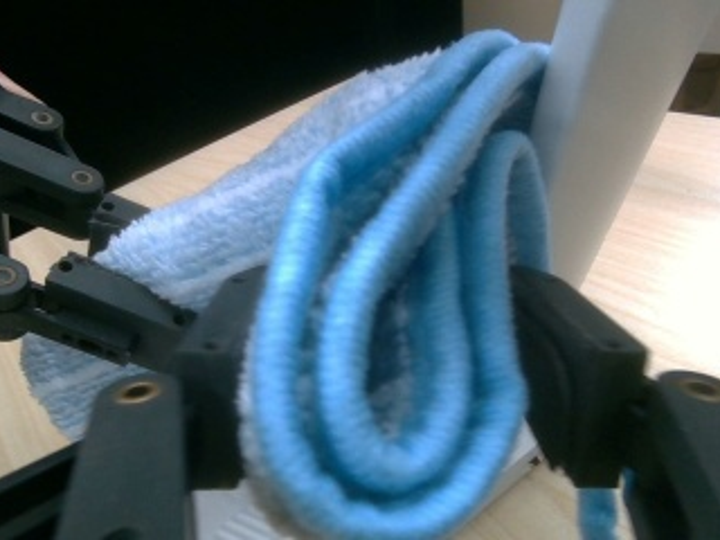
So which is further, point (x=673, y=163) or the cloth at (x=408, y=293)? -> Point (x=673, y=163)
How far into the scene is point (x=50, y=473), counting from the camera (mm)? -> 60 mm
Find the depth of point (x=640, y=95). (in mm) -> 106 mm
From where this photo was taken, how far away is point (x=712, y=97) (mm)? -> 1542 mm
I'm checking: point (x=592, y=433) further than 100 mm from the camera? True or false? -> False
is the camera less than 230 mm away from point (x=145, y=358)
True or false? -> True
